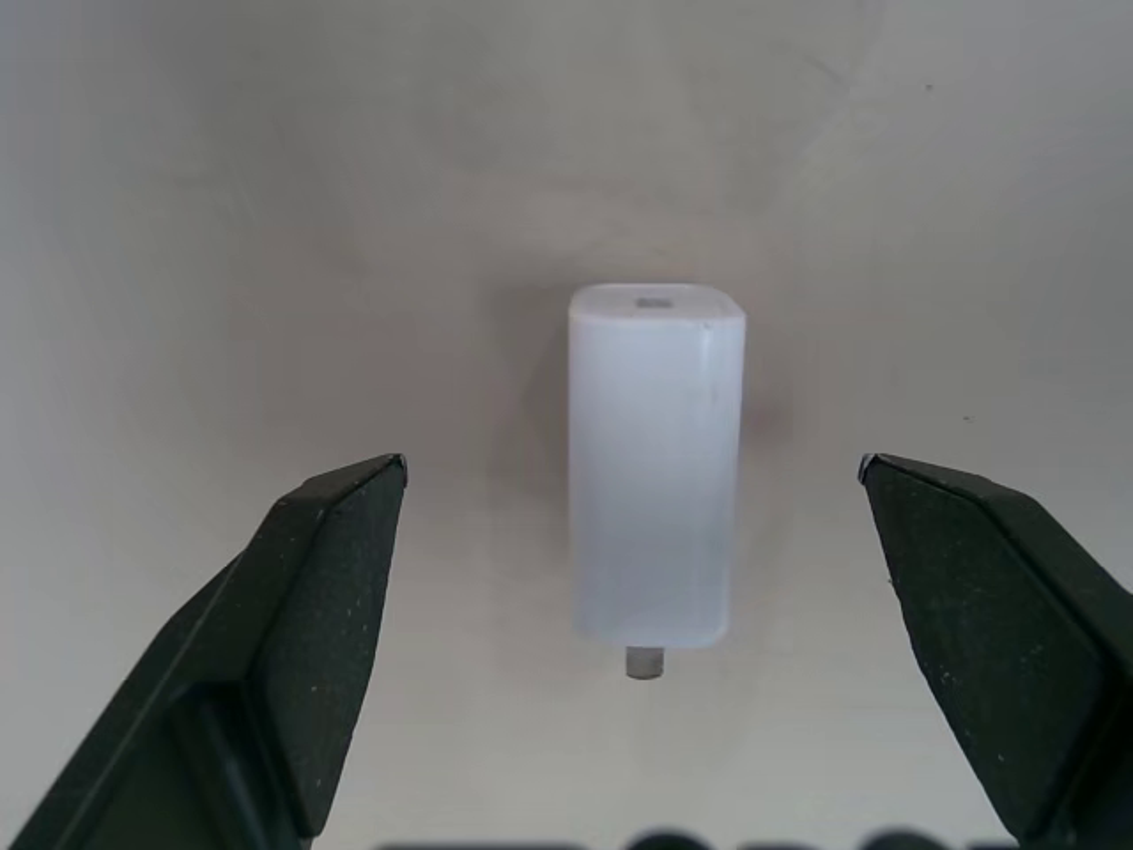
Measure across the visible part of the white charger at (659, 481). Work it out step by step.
Real span ≈ 2.3 cm
Edge pixels: (569, 481), (735, 481)
Apparent span = 735 - 569 = 166 px
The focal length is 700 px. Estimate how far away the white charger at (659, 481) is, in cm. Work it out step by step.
Depth = focal length * real span / apparent span = 700 * 2.3 / 166 = 9.7 cm
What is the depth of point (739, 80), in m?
0.104
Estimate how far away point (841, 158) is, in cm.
10.7
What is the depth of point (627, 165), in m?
0.109
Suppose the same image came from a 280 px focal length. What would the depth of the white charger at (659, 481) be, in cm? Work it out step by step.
Depth = focal length * real span / apparent span = 280 * 2.3 / 166 = 3.9 cm
